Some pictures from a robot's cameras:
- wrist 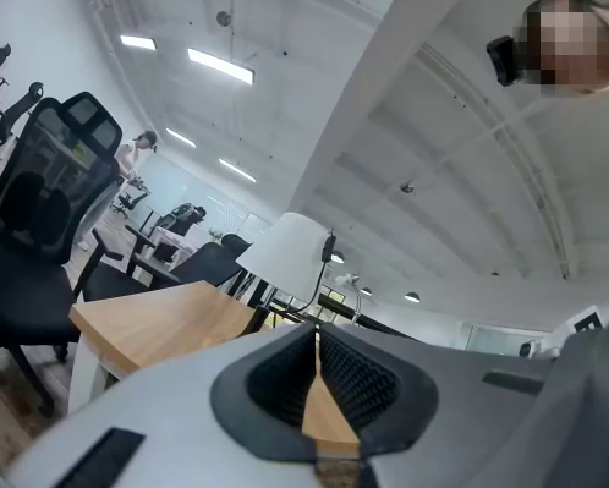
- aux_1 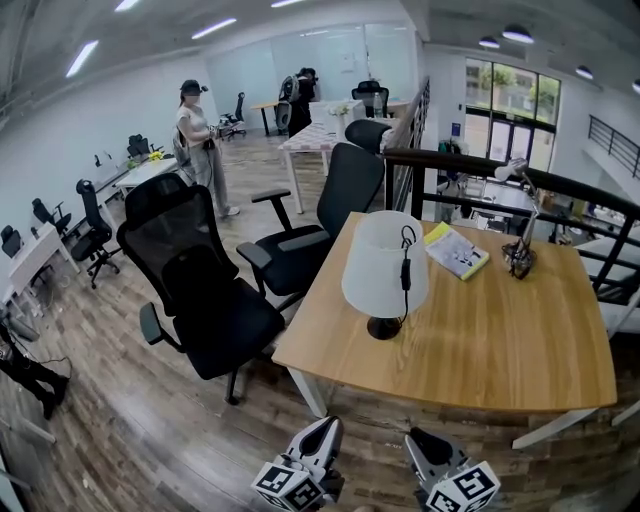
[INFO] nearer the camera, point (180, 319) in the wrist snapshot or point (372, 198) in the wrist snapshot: Point (180, 319) in the wrist snapshot.
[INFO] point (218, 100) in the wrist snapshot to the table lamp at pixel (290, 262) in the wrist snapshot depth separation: 294 cm.
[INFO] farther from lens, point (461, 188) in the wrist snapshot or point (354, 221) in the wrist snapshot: Point (354, 221) in the wrist snapshot.
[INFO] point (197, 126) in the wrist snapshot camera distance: 452 cm.
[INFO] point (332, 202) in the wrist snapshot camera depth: 487 cm.
